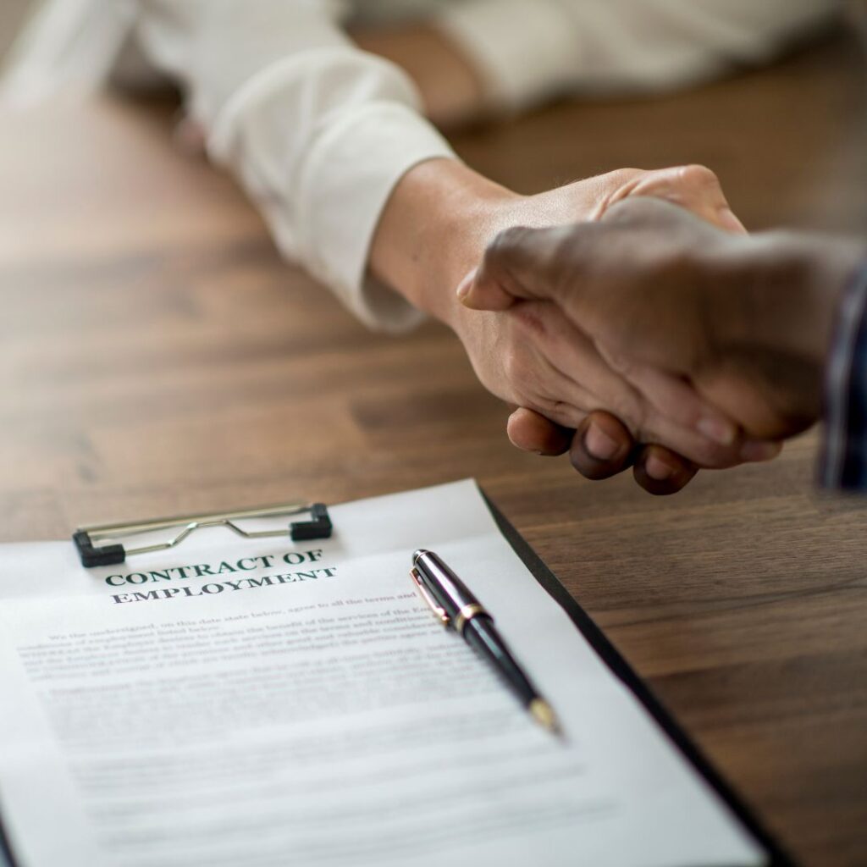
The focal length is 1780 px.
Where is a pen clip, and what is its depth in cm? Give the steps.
Position in the image: (429, 599)
Edges: (410, 570), (447, 625)
Size in pixels = sqrt((447 - 410)^2 + (625 - 570)^2) = 66 px
Physical size ≈ 2.9 cm
Depth = focal length * physical size / size in pixels = 1780 * 2.9 / 66 = 78.2 cm
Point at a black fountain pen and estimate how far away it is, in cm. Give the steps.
Position in the image: (476, 630)
Edges: (413, 554), (559, 731)
Size in pixels = sqrt((559 - 413)^2 + (731 - 554)^2) = 229 px
Physical size ≈ 9.8 cm
Depth = focal length * physical size / size in pixels = 1780 * 9.8 / 229 = 76.2 cm
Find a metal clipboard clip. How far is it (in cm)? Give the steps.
Position in the image: (194, 524)
Edges: (77, 544), (327, 516)
Size in pixels = sqrt((327 - 77)^2 + (544 - 516)^2) = 252 px
Physical size ≈ 12.0 cm
Depth = focal length * physical size / size in pixels = 1780 * 12.0 / 252 = 84.8 cm
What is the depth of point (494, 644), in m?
0.745
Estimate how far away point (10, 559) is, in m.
0.826
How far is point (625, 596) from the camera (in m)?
0.803
